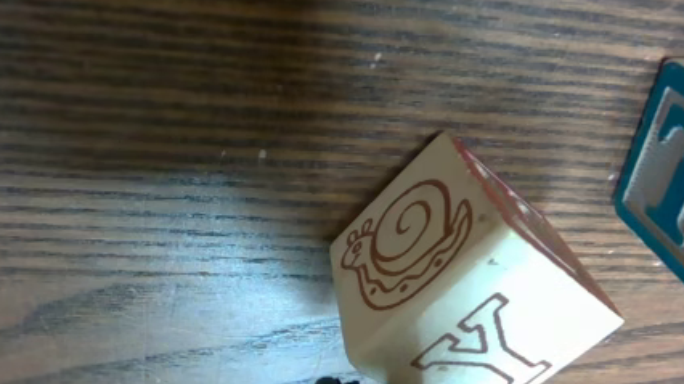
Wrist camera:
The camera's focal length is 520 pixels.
[request] If I'm looking through this camera, how far away is pixel (325, 36)? Tell me briefly.
[reply] Pixel (325, 36) sits about 0.081 meters away.
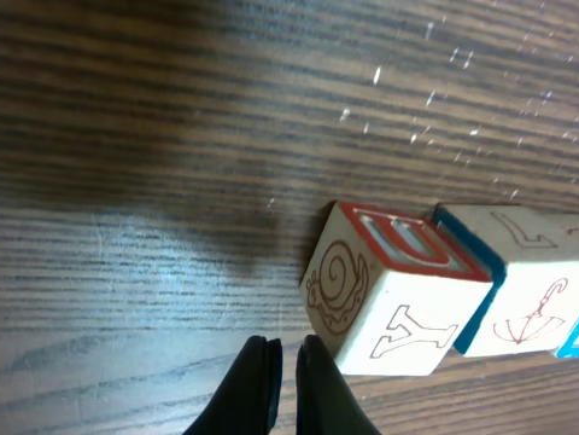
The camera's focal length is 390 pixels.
[request] If I'm looking through this camera, how far away is pixel (360, 313)? Tell me briefly.
[reply] Pixel (360, 313) sits about 0.089 meters away.
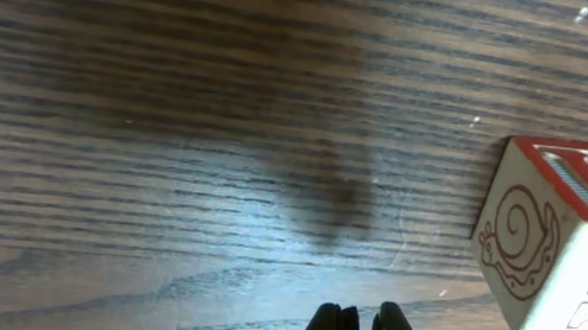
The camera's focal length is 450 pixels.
[request] If I'm looking through this camera, how far away is pixel (308, 201)? Tell me briefly.
[reply] Pixel (308, 201) sits about 0.102 meters away.
